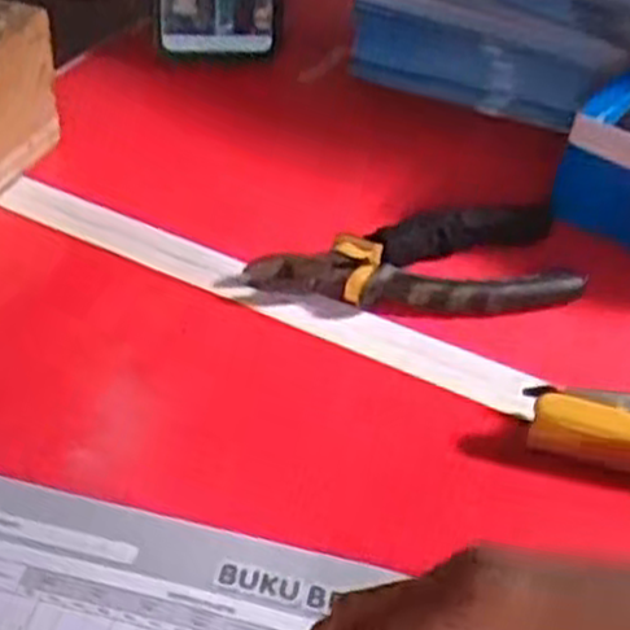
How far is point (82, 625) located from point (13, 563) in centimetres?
3.6

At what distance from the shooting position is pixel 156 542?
359mm

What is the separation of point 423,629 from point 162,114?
17.94 inches

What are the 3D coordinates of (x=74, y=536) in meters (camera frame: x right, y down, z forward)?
(-0.086, 0.080, 0.357)

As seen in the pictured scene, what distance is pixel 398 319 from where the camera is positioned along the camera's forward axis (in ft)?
1.563

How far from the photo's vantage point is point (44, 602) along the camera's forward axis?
13.12 inches

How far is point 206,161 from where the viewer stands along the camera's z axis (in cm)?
64.3

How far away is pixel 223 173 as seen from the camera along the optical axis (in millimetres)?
649

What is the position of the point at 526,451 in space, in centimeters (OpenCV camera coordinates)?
(8.4, 5.5, 41.4)

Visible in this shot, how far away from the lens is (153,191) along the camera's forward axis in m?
0.668

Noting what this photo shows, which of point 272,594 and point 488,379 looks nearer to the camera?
point 272,594

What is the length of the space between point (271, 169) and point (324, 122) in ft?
0.147

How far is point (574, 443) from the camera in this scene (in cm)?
40.7

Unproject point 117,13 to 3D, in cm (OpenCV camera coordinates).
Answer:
(-12.9, -19.6, 65.5)

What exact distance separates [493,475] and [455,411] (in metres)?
0.034

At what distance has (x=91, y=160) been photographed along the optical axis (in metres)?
0.664

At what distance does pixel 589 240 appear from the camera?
0.528m

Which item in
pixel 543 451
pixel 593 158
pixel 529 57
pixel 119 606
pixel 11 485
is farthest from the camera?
pixel 529 57

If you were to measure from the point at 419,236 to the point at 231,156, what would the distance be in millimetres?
183

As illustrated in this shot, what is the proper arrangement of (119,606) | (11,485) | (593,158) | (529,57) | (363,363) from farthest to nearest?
(529,57) → (593,158) → (363,363) → (11,485) → (119,606)

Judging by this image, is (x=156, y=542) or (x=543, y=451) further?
(x=543, y=451)

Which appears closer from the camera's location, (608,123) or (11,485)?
(11,485)

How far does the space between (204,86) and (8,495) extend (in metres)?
0.366
